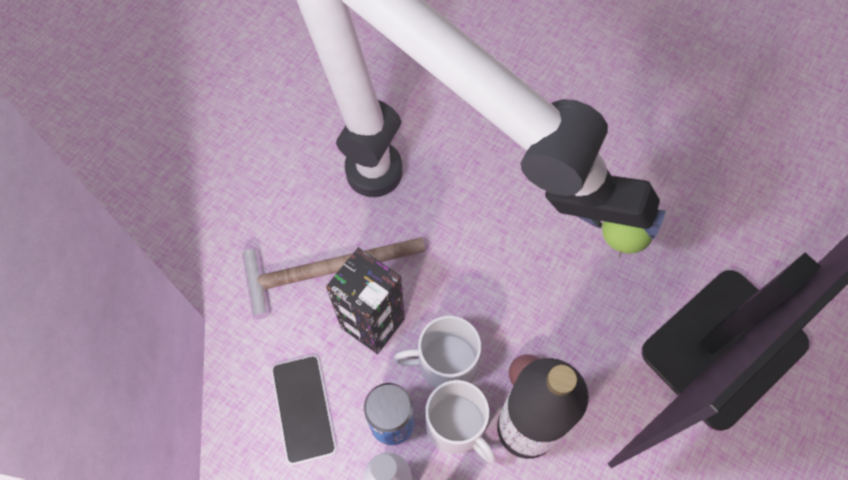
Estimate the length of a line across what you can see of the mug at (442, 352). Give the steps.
Physical size ~ 10.1 cm
Endpoints: (425, 379), (463, 320)
Size in the image = sqrt((463 - 425)**2 + (379 - 320)**2) = 70 px
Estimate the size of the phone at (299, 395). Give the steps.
Physical size ~ 15.0 cm
Endpoints: (293, 360), (312, 460)
Size in the image = sqrt((312 - 293)**2 + (460 - 360)**2) = 102 px
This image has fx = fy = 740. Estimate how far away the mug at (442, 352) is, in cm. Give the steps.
Distance from the camera = focal length * physical size / size in the image = 740 * 10.1 / 70 = 106.8 cm
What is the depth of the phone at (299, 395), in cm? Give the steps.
Distance from the camera = focal length * physical size / size in the image = 740 * 15.0 / 102 = 108.8 cm
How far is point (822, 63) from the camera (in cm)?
134.4
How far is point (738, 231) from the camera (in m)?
1.21
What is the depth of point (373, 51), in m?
1.36
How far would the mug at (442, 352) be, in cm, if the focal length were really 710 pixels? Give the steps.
Distance from the camera = focal length * physical size / size in the image = 710 * 10.1 / 70 = 102.4 cm
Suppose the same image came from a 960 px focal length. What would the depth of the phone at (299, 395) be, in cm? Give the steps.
Distance from the camera = focal length * physical size / size in the image = 960 * 15.0 / 102 = 141.2 cm
